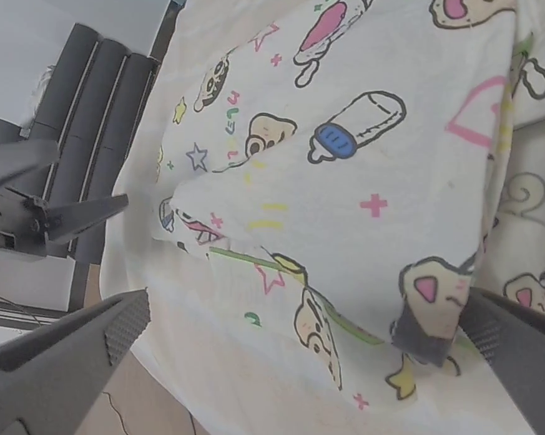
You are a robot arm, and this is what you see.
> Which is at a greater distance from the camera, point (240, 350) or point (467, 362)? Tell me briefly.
Seen from the camera, of point (240, 350) and point (467, 362) the further one is point (240, 350).
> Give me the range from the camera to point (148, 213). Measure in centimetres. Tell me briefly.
Point (148, 213) appears at a camera distance of 33.0 centimeters.
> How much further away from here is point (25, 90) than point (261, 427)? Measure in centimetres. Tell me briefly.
The camera's distance to point (25, 90) is greater than its distance to point (261, 427) by 118.4 centimeters.
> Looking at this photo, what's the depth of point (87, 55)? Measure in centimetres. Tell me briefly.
The z-distance from the camera to point (87, 55) is 149.3 centimeters.
